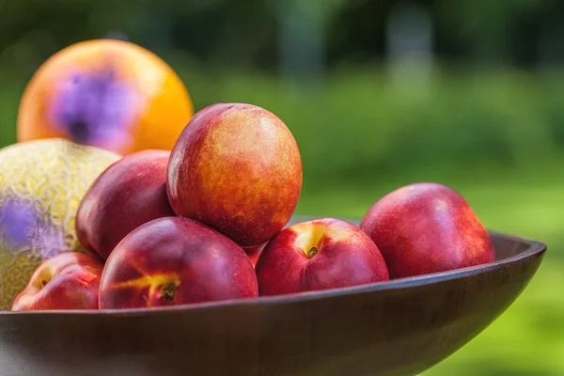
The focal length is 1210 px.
is the orange-blushed nectarine at <236, 171> over 3cm wide
Answer yes or no.
Yes
Let me check the distance from the orange fruit at <105, 98> to the orange-blushed nectarine at <236, 171>. Answer in cm.
23.4cm
the orange fruit or the orange-blushed nectarine at <236, 171> nearer to camera
The orange-blushed nectarine
how long is the orange fruit
Answer in cm.
10.1cm
